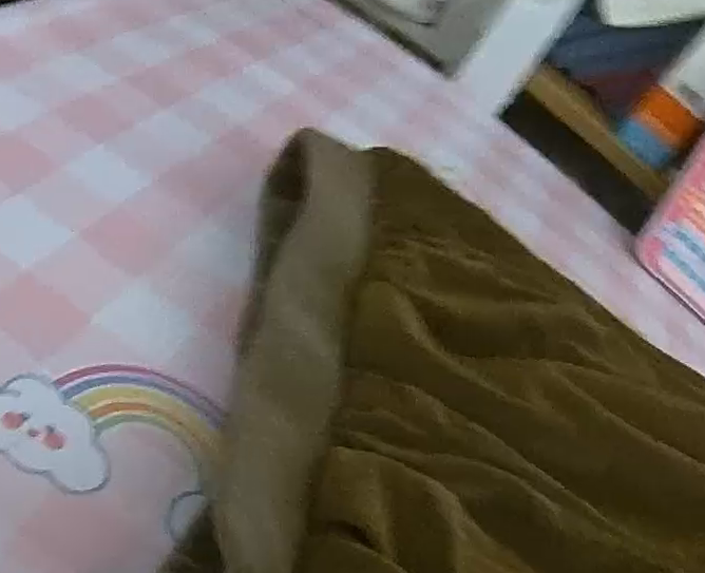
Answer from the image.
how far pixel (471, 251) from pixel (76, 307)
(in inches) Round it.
~7in

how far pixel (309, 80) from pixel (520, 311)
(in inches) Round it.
~8in

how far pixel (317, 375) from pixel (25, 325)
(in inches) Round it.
~3in

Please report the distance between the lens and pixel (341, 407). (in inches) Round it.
~9in

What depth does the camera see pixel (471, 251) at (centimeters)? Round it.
~33cm

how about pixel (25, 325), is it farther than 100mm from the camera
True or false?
true

